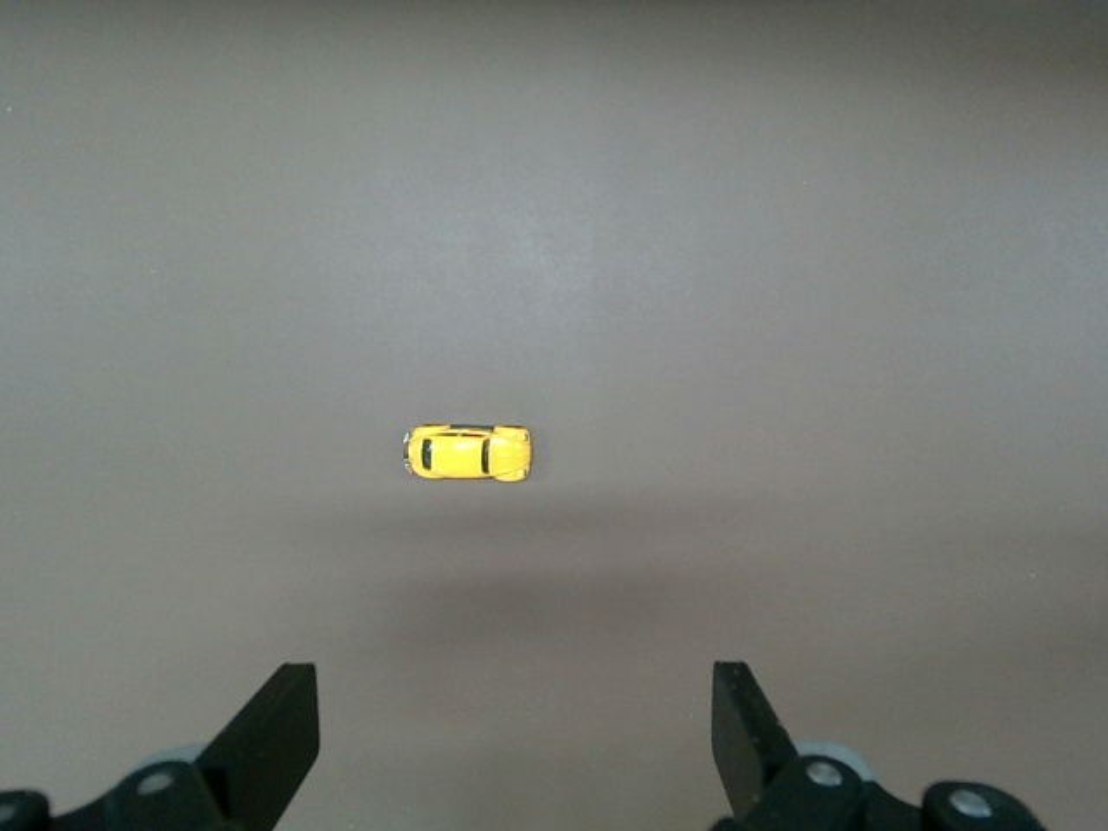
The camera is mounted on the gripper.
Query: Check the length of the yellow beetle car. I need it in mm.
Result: 109 mm
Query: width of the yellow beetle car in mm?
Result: 46 mm
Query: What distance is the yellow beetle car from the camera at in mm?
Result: 567 mm
